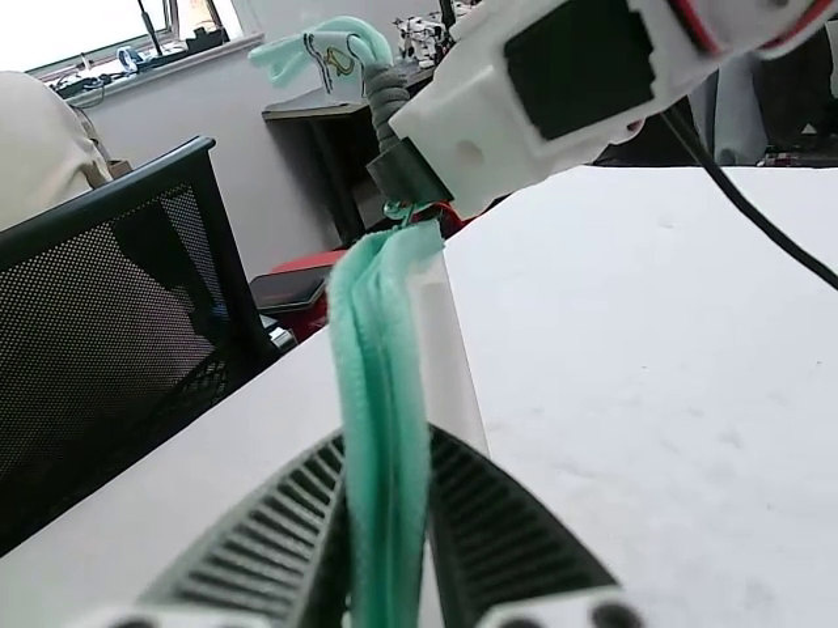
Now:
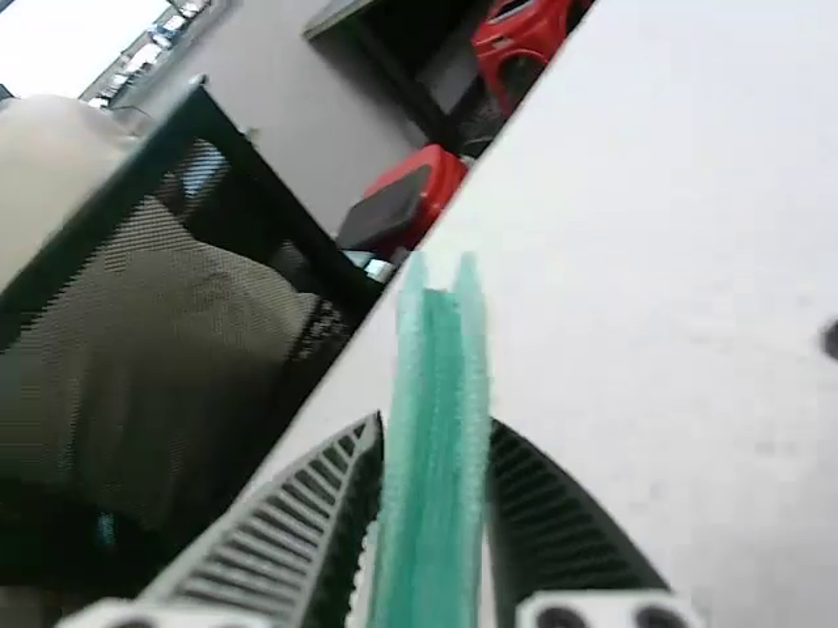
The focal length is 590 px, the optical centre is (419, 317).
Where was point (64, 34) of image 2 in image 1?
[41, 20]
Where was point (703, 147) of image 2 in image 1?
[531, 309]
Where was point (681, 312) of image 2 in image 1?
[484, 399]
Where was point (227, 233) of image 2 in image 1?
[165, 248]
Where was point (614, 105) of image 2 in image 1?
[489, 265]
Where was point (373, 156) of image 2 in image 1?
[287, 237]
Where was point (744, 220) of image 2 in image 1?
[537, 357]
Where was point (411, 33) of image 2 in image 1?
[358, 152]
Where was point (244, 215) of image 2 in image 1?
[185, 239]
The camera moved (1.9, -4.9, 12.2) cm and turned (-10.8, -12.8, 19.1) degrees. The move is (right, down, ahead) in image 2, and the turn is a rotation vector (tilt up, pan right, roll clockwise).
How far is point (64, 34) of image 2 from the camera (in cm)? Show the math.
Match in image 1: (41, 20)
Lens distortion: small
Without the rotation = (41, 20) rotated by (10.8, 12.8, -19.1) degrees = (92, 38)
Disparity in x = 92 - 64 = 28 px
Pixels from centre = 92 - 419 = -327 px
Depth = (focal length * move right - pixels from centre * move ahead) / disparity = (590 * 1.9 - (-327) * 12.2) / 28 = (1121 - (-3989.4)) / 28 = 5110.4 / 28 = 182.5 cm
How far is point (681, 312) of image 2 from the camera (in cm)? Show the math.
Match in image 1: (484, 399)
Lens distortion: small
Without the rotation = (484, 399) rotated by (10.8, 12.8, -19.1) degrees = (626, 241)
Disparity in y = 241 - 312 = -71 px
Pixels from centre = 241 - 317 = -76 px
Depth = (focal length * move down - pixels from centre * move ahead) / disparity = (590 * (-4.9) - (-76) * 12.2) / (-71) = (-2891 - (-927.2)) / (-71) = -1963.8 / (-71) = 27.7 cm
